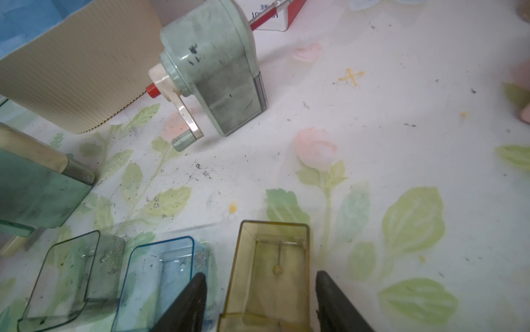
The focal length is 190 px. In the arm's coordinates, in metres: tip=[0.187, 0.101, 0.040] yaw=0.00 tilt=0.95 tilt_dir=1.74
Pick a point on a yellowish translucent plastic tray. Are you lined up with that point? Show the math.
Yellowish translucent plastic tray: at (275, 247)
Where the gripper would land if it went straight down: (273, 278)
Gap right in the image ≈ 0.002 m
Gap up in the image ≈ 0.019 m
Image right, in the arm's axes = (cos(yaw), sin(yaw)) = (cos(0.00), sin(0.00)) = (1.000, 0.000)
Image up, in the arm's axes = (-sin(yaw), cos(yaw)) = (0.000, 1.000)
Move = gap right * image right + gap up * image up = 0.002 * (1.000, 0.000) + 0.019 * (0.000, 1.000) = (0.002, 0.019) m
Goal = tip + move = (0.187, 0.101) + (0.002, 0.019) = (0.189, 0.120) m
Distance to move = sqrt(0.002^2 + 0.019^2) = 0.019 m
Lined up (within 0.02 m)? 0.019 < 0.02, so yes
